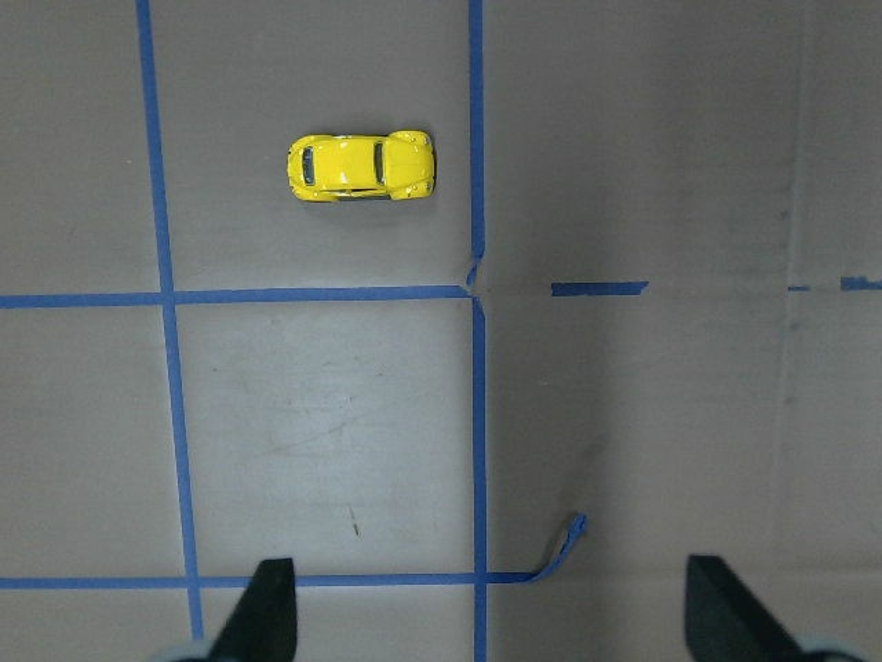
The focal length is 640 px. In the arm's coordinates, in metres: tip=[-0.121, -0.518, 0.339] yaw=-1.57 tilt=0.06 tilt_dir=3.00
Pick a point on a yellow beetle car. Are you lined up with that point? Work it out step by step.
Yellow beetle car: at (332, 168)
Where the gripper would land: (464, 335)
Offset right in the image ≈ -0.093 m
Offset up in the image ≈ 0.125 m
Image right, in the arm's axes = (cos(yaw), sin(yaw)) = (cos(-1.57), sin(-1.57)) = (0.001, -1.000)
Image up, in the arm's axes = (-sin(yaw), cos(yaw)) = (1.000, 0.001)
Move = offset right * image right + offset up * image up = -0.093 * (0.001, -1.000) + 0.125 * (1.000, 0.001) = (0.125, 0.093) m
Goal = tip + move = (-0.121, -0.518) + (0.125, 0.093) = (0.004, -0.425) m
Distance to move = sqrt(0.125^2 + 0.093^2) = 0.156 m
Lined up (within 0.02 m)? 0.156 >= 0.02, so no
